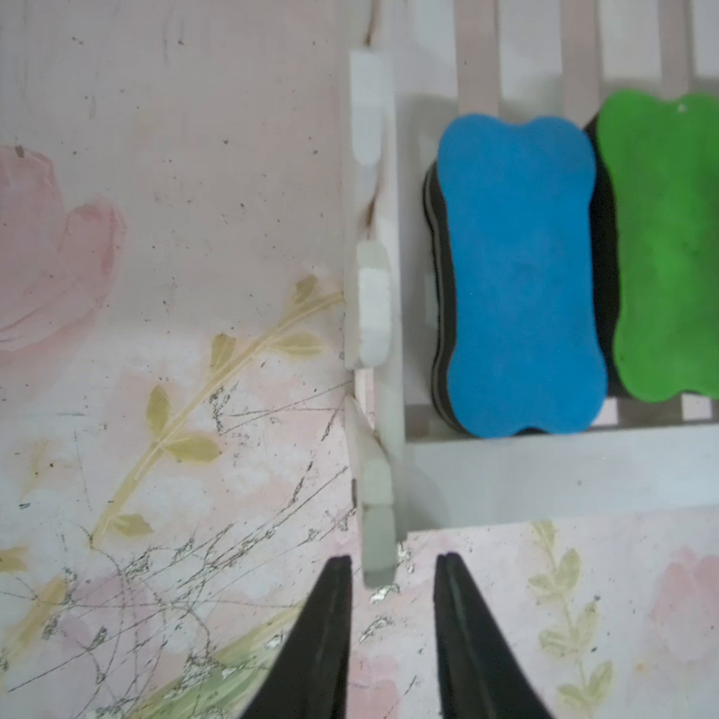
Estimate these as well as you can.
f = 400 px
[INFO] lateral correction for the blue eraser seen at (518, 274): right
